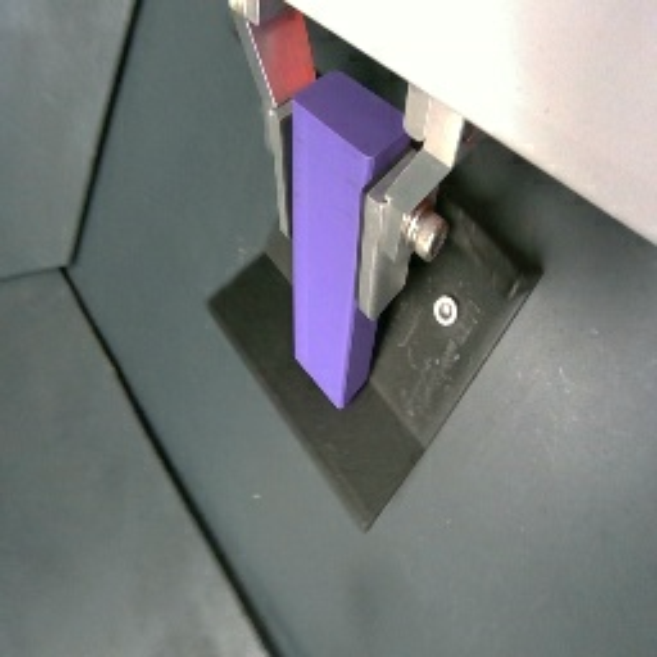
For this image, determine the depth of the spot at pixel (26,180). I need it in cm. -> About 32 centimetres.
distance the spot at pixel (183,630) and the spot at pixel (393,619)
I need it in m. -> I'd say 0.14 metres.
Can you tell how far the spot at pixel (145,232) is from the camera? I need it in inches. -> I'd say 12 inches.
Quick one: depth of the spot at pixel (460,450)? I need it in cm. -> Depth: 19 centimetres.
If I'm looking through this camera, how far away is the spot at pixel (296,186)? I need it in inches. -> Looks like 5 inches.
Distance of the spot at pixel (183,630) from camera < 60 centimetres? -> Yep.
